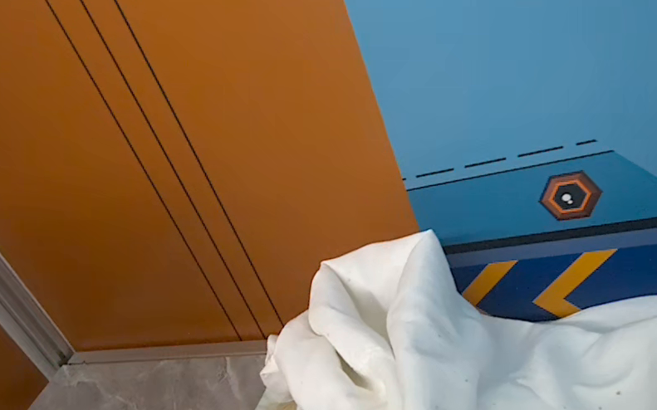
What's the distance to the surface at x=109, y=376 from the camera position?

0.731 meters.

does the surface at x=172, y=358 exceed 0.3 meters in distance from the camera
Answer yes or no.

Yes.

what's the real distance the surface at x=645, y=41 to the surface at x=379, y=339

About 0.272 meters apart.

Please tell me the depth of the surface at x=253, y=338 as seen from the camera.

Close to 0.709 meters.

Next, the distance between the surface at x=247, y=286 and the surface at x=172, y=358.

Somewhere around 0.147 meters.

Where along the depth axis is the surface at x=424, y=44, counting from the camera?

0.455 meters or so.

